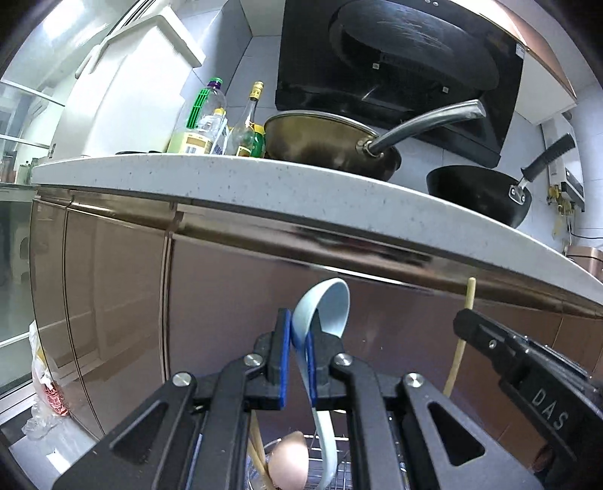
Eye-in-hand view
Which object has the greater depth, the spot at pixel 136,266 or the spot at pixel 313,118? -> The spot at pixel 313,118 is deeper.
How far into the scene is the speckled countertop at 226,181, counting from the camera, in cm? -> 19.1 cm.
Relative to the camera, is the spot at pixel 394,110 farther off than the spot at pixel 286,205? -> yes
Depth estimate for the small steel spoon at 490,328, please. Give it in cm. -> No small steel spoon in view, so I can't say.
